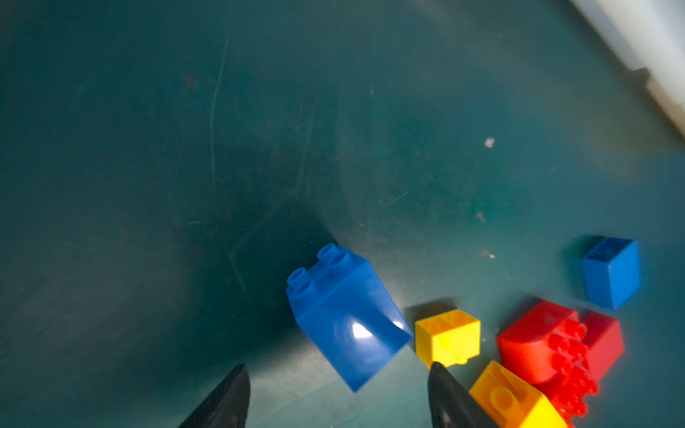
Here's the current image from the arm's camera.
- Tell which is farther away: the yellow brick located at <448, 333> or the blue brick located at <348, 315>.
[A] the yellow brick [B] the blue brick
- [A]
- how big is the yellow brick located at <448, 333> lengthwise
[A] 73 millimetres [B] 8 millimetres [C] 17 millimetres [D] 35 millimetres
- [D]
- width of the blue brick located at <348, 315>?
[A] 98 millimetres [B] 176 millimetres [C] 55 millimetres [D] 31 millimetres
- [D]
